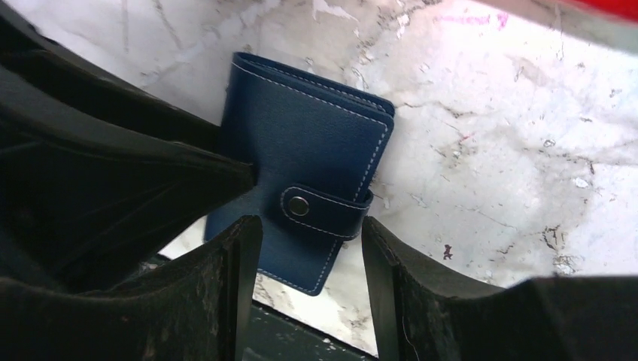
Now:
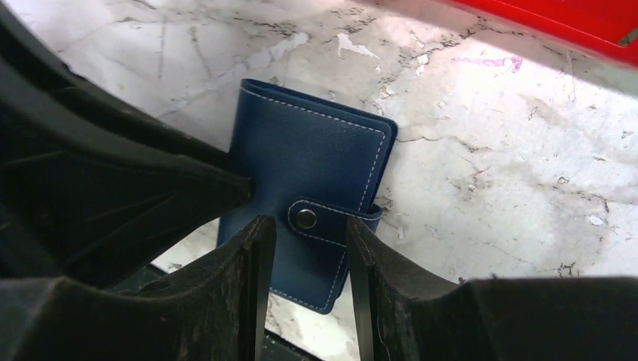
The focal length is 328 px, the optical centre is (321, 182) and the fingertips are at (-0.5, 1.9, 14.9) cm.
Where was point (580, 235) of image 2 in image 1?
[565, 198]
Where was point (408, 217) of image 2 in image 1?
[393, 187]
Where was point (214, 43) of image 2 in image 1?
[180, 10]
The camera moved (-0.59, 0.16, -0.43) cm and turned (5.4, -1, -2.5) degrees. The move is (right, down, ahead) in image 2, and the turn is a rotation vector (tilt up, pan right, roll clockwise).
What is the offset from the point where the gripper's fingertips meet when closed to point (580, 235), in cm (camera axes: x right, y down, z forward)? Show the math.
Same point in image 1: (565, 198)
Lens distortion: small
With the camera's turn undone = (565, 198) rotated by (-5.4, 1, 2.5) degrees = (575, 241)
Parallax in y = 241 - 235 = 6 px, too small to triangulate
Depth by eye ≈ 14.3 cm
Right of the camera ≈ 11.5 cm
Down from the camera ≈ 2.4 cm
From the fingertips = (right, down, depth) - fingertips = (11.5, 2.4, 14.3) - (-0.5, 1.9, 14.9) = (12.0, 0.5, -0.6) cm
Between the fingers? no
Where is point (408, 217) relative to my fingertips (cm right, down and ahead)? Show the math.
Same point in image 1: (393, 187)
Lens distortion: small
With the camera's turn undone = (393, 187) rotated by (-5.4, 1, 2.5) degrees = (399, 221)
Parallax in x = 399 - 408 = -9 px, too small to triangulate
Depth by eye ≈ 16.2 cm
Right of the camera = (x - centre x) * depth / focal length = (408 - 321) * 16.2 / 328 = 4.3 cm
Down from the camera = (y - centre y) * depth / focal length = (217 - 182) * 16.2 / 328 = 1.7 cm
From the fingertips = (right, down, depth) - fingertips = (4.3, 1.7, 16.2) - (-0.5, 1.9, 14.9) = (4.8, -0.2, 1.3) cm
Between the fingers? maybe
